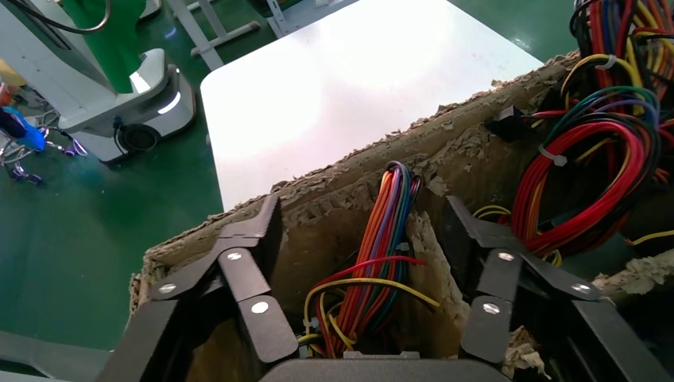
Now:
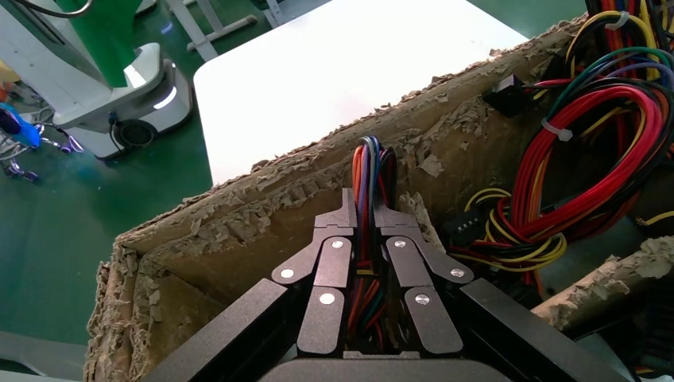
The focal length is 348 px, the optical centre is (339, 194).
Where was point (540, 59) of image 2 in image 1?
[538, 90]
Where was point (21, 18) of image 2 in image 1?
[30, 25]
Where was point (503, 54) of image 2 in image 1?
[504, 85]
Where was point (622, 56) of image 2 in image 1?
[611, 93]
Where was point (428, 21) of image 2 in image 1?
[430, 34]
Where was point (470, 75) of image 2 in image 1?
[474, 104]
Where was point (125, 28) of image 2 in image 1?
[130, 34]
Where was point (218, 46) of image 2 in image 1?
[222, 53]
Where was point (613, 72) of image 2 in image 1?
[603, 106]
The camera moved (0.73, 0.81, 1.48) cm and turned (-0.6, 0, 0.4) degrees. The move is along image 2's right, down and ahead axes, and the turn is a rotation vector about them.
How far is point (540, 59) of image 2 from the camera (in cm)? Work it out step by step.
Same point in image 1: (538, 90)
Lens distortion: small
Without the rotation = (538, 90) rotated by (0.6, 0, -0.4) degrees = (538, 85)
Disparity in y = 85 - 59 = 26 px
Pixels from centre = 85 - 194 = -109 px
Depth = (focal length × move down - pixels from centre × move ahead) / disparity = (348 × 0.81 - (-109) × 1.48) / 26 = (281.88 - (-161.32)) / 26 = 443.2 / 26 = 17.0 cm
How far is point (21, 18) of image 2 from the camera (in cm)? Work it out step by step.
Same point in image 1: (30, 25)
Lens distortion: small
Without the rotation = (30, 25) rotated by (0.6, 0, -0.4) degrees = (27, 23)
Disparity in x = 27 - 21 = 6 px, too small to triangulate
Estimated depth ≈ 134.3 cm
